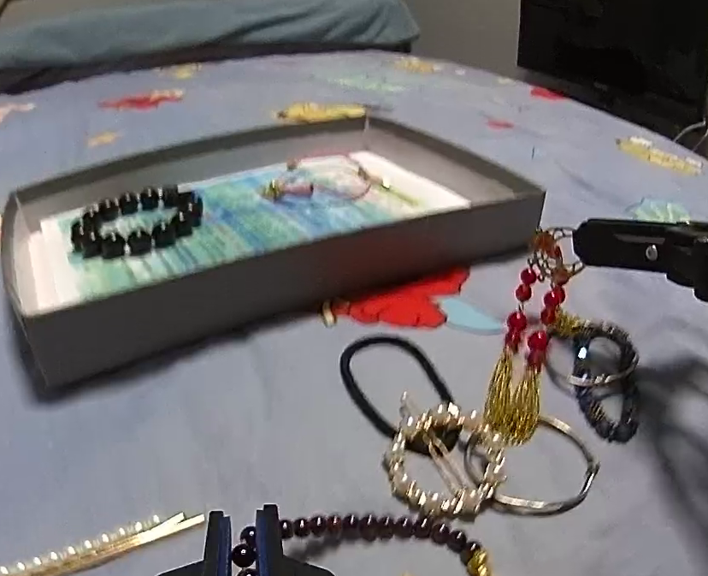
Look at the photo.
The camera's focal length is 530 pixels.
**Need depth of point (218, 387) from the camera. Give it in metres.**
0.194

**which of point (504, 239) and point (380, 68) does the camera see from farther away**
point (380, 68)

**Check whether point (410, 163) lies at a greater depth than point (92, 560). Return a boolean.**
True

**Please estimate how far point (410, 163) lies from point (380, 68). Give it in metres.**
0.647

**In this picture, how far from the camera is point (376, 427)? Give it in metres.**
0.181

